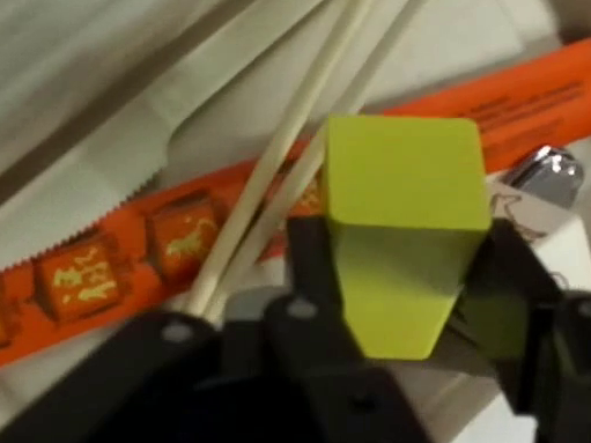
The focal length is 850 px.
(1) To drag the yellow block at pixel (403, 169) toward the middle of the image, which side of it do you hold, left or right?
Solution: Left.
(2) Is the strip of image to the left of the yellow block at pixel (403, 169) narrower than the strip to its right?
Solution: No.
